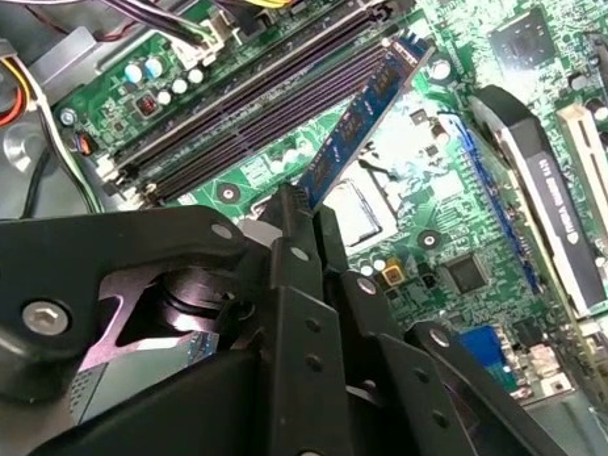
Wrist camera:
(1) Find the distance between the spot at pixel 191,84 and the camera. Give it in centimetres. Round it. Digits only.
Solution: 23
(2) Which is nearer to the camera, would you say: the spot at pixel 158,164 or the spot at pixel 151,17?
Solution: spot at pixel 151,17
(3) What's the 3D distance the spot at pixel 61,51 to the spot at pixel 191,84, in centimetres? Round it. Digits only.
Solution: 6
